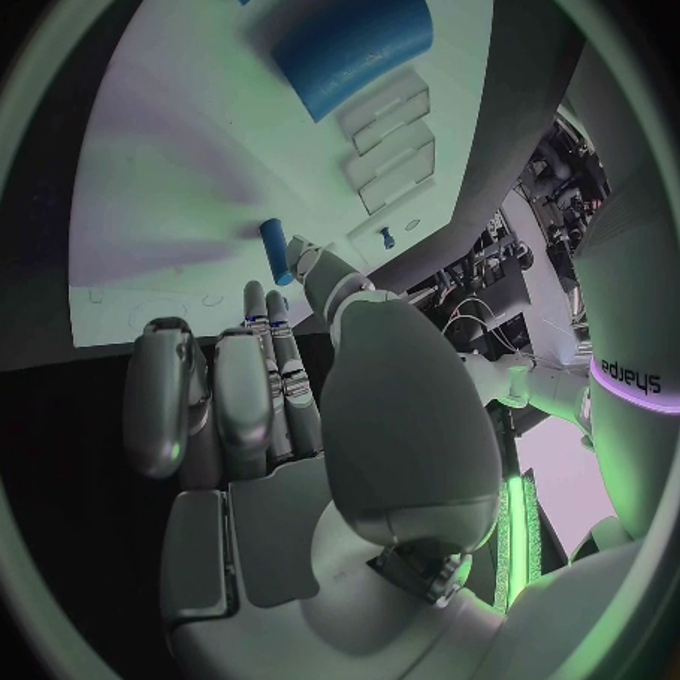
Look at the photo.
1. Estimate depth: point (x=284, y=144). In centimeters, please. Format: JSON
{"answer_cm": 9.2}
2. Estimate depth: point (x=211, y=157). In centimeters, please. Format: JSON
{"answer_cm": 7.5}
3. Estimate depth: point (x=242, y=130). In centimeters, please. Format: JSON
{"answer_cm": 7.3}
